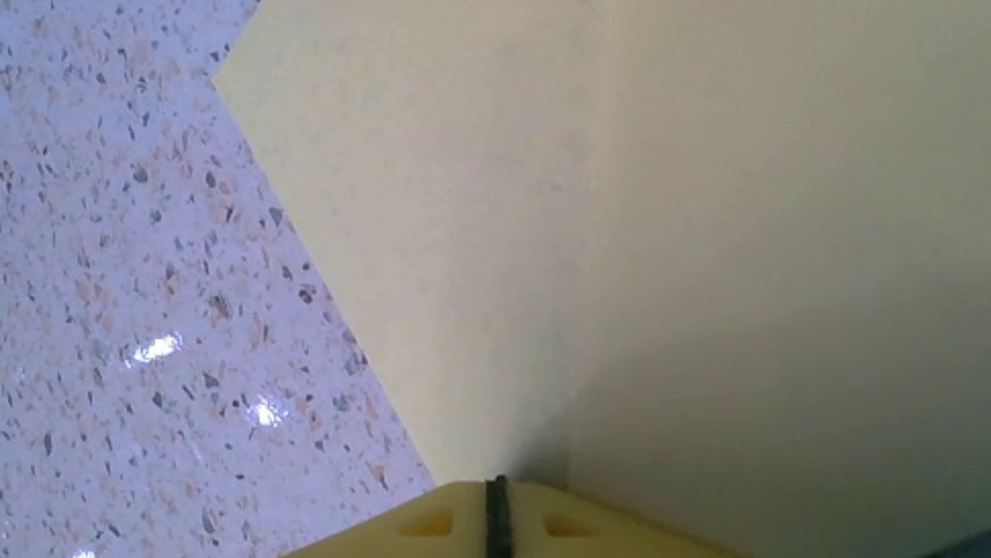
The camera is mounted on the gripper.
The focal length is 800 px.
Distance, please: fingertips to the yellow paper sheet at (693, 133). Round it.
Approximately 5 centimeters.
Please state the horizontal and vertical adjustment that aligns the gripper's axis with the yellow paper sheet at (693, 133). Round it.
Right 2 centimeters; up 5 centimeters.
